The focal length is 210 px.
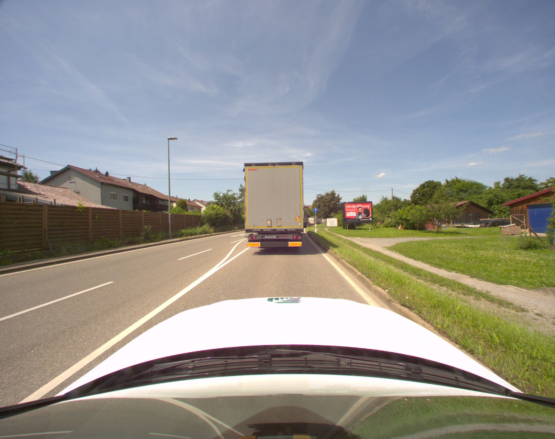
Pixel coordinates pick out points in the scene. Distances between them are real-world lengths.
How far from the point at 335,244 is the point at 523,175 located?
68449 millimetres

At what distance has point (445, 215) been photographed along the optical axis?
22599mm

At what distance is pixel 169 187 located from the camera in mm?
16726

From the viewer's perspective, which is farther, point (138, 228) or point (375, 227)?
point (375, 227)

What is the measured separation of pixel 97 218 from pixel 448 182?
225 ft

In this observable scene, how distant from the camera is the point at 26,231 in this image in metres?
7.88

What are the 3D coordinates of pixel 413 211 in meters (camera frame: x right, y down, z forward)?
(15.48, -0.73, 24.30)

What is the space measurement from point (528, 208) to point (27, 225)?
41.9 meters

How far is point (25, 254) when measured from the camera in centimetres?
759

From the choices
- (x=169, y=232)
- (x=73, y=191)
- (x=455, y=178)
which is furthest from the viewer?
(x=455, y=178)

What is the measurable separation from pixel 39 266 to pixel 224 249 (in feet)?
21.5

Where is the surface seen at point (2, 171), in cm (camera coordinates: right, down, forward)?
(-2594, -426, 1931)

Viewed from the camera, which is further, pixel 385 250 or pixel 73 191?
pixel 73 191

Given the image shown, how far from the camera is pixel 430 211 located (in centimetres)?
2436

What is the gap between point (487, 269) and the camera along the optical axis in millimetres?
7124

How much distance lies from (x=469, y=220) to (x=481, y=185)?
1837cm

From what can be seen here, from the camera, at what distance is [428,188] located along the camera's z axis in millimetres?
61224

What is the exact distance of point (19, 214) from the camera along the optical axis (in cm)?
770

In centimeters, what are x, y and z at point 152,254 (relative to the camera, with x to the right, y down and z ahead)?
(-590, 165, 951)

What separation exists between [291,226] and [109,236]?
10.3 meters

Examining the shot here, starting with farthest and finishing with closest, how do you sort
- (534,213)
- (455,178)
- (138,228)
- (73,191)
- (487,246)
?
(455,178) → (73,191) → (534,213) → (138,228) → (487,246)

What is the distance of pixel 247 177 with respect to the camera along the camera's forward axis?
905 centimetres

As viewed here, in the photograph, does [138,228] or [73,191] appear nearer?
[138,228]
